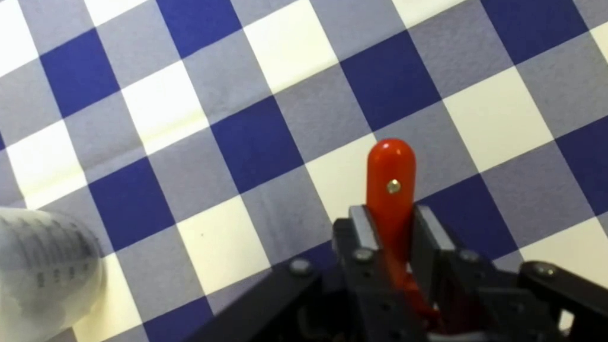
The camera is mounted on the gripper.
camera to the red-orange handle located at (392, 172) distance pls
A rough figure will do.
approx. 167 millimeters
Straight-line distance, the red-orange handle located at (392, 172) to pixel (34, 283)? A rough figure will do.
approx. 160 millimeters
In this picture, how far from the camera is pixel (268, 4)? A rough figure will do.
approx. 254 millimeters
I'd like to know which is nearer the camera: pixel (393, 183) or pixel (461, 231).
pixel (393, 183)
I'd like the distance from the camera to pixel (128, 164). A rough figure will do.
approx. 259 millimeters
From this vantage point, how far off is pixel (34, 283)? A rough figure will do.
approx. 189 millimeters
